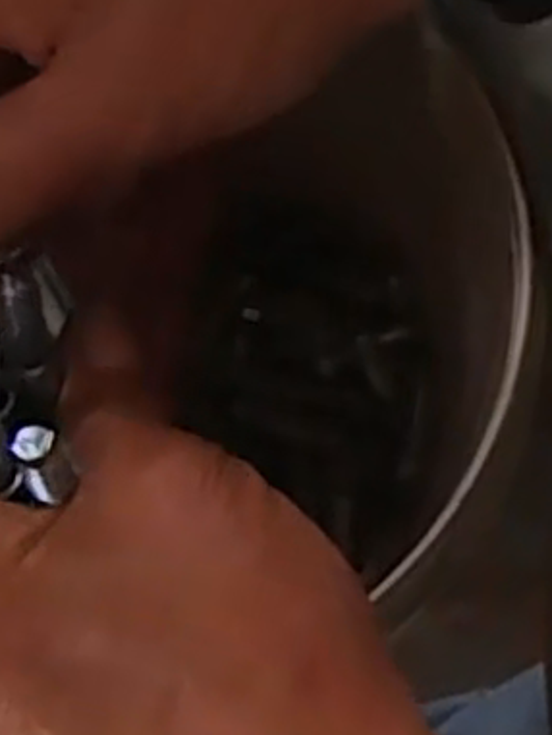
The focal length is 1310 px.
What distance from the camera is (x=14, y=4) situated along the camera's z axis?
225 millimetres

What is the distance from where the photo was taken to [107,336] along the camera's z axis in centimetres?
26.7

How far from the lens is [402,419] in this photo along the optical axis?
60.3 cm

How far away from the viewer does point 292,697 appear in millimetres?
211

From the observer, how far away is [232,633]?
214 mm
